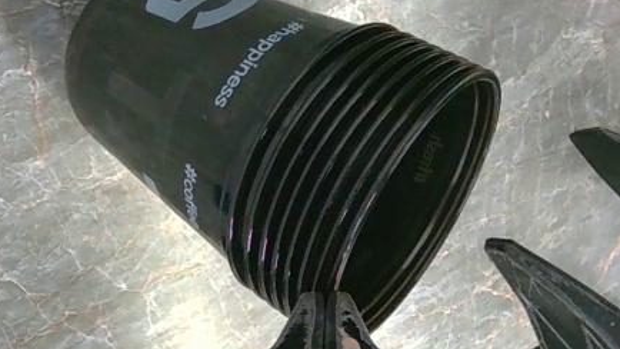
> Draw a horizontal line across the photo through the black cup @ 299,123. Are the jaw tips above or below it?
below
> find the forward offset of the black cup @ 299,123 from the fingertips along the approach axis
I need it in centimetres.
2.8 centimetres
